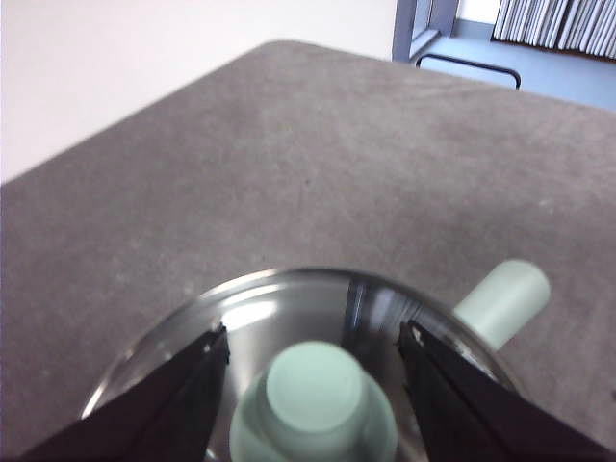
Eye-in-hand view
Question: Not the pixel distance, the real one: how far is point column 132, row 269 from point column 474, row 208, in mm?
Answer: around 348 mm

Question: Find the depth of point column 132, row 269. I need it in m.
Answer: around 0.398 m

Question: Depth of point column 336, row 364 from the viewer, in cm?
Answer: around 12.4 cm

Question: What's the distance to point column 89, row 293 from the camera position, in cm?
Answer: around 37.8 cm

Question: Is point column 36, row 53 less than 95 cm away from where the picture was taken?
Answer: yes

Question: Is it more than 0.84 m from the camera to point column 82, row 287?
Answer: no

